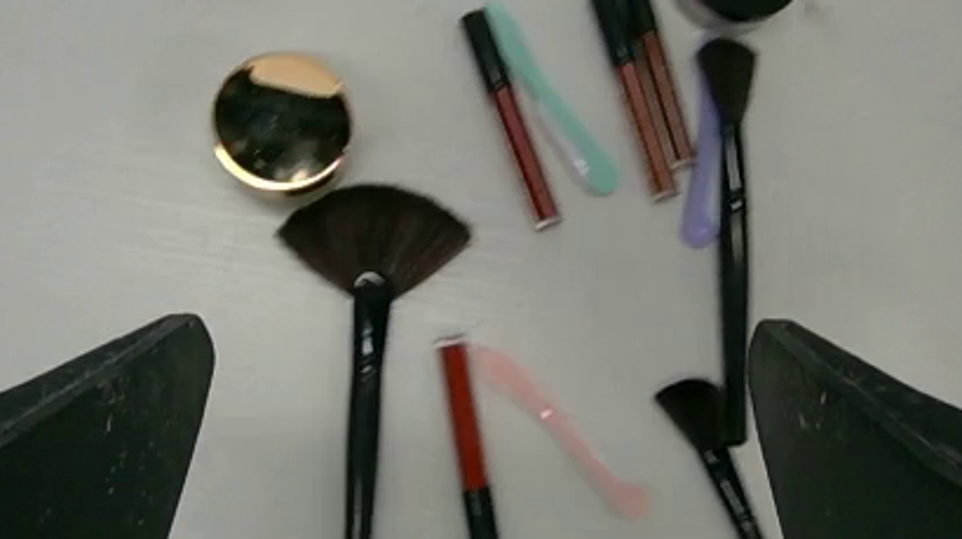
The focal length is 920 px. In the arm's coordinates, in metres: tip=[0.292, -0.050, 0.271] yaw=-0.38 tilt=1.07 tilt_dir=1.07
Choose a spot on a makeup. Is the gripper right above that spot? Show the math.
Makeup: pixel (360, 357)
Where the gripper would land: (378, 370)
Offset right in the image ≈ -0.008 m
Offset up in the image ≈ 0.006 m
Image right, in the arm's axes = (cos(yaw), sin(yaw)) = (cos(-0.38), sin(-0.38)) = (0.929, -0.371)
Image up, in the arm's axes = (-sin(yaw), cos(yaw)) = (0.371, 0.929)
Move = offset right × image right + offset up × image up = -0.008 × (0.929, -0.371) + 0.006 × (0.371, 0.929) = (-0.005, 0.009) m
Target = tip + move = (0.292, -0.050) + (-0.005, 0.009) = (0.287, -0.041) m
Distance to move = √((-0.005)² + 0.009²) = 0.010 m
Lined up (within 0.02 m)? 0.010 < 0.02, so yes
